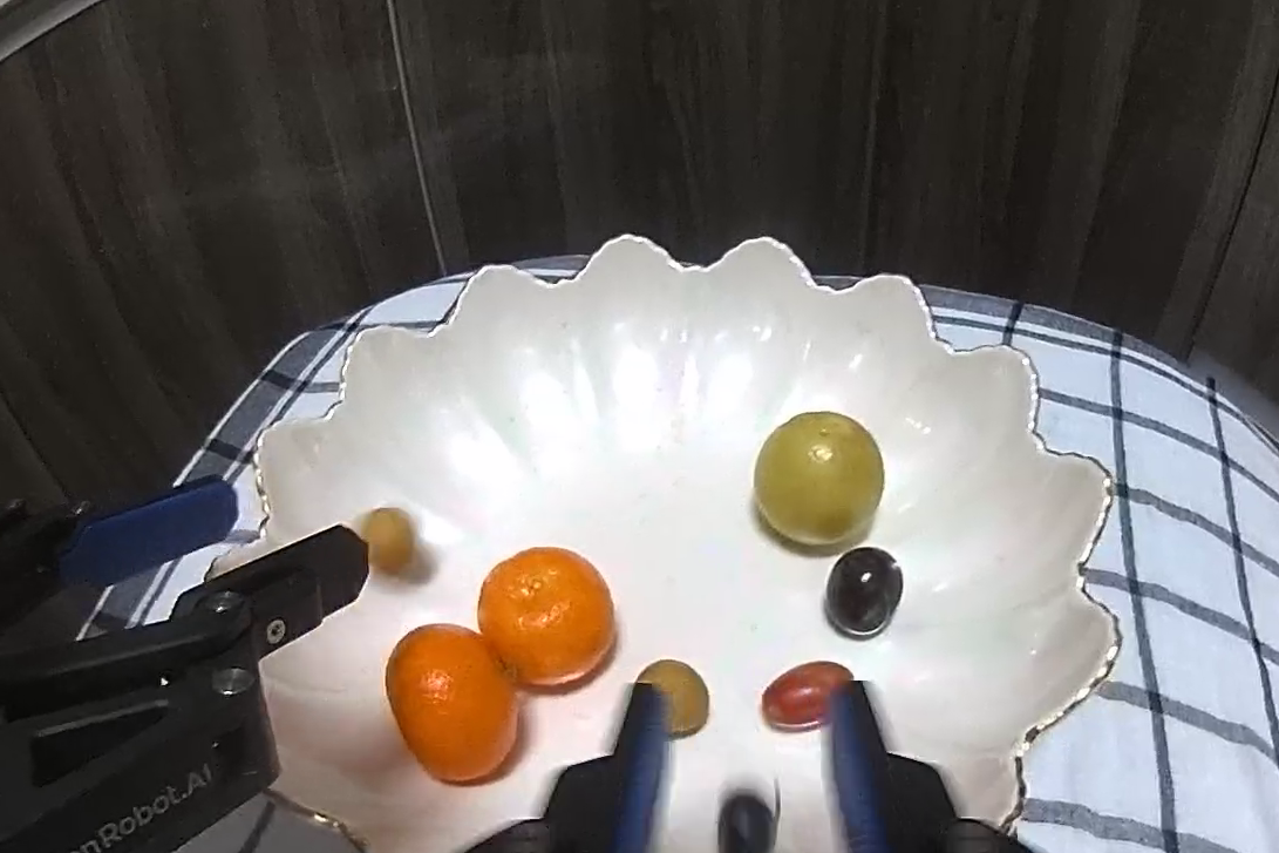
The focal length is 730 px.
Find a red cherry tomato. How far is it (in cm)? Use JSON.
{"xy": [805, 692], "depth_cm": 21.2}
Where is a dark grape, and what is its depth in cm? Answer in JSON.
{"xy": [863, 590], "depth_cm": 23.1}
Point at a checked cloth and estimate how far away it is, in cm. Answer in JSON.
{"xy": [1205, 638], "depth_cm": 23.9}
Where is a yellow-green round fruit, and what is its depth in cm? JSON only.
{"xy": [818, 476], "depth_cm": 24.3}
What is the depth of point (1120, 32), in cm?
38.3
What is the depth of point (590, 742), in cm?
21.5
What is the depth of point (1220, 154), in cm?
36.8
